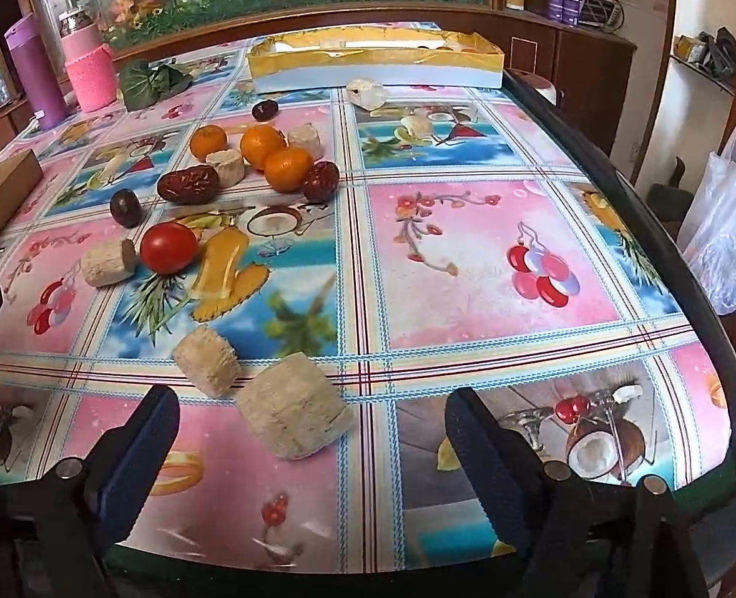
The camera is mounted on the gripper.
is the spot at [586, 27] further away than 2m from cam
no
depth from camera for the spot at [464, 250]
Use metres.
0.204
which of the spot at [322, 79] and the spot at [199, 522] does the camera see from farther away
spot at [322, 79]
